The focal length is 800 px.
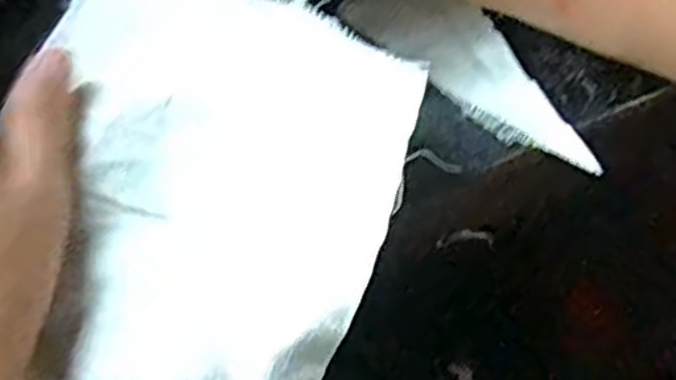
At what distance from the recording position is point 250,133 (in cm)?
28.8

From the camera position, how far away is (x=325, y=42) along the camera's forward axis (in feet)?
0.949

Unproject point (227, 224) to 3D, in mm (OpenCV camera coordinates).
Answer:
(-39, 12, 280)

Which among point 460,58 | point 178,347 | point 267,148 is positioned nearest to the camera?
point 178,347

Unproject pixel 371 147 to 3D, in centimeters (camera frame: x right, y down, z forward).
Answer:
(1.2, -1.5, 28.0)

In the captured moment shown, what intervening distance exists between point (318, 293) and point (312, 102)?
68 mm

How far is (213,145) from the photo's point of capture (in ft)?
0.941

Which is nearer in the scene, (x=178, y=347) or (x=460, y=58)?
(x=178, y=347)

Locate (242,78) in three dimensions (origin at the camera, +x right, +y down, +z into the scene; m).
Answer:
(-0.035, -0.041, 0.292)

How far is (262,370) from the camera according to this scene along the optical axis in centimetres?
25.8

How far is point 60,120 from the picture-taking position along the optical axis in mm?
273

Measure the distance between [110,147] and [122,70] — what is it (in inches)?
1.25

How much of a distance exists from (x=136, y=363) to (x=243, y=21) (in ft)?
0.419

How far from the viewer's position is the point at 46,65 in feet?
0.904

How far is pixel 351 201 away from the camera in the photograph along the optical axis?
0.910ft

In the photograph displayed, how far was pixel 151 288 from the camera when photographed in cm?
26.8

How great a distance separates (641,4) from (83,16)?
20.5 centimetres

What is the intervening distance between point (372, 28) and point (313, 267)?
11.3 centimetres

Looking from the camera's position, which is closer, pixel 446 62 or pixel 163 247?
pixel 163 247

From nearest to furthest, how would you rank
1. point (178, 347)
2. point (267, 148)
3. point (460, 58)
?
point (178, 347), point (267, 148), point (460, 58)

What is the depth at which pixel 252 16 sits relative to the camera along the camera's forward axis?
296mm

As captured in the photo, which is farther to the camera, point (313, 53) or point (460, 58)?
point (460, 58)

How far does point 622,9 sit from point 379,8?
0.320ft
